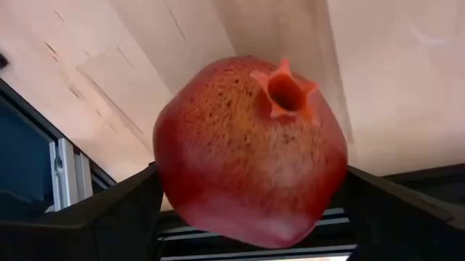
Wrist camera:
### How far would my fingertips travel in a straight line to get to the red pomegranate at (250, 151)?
0.039m

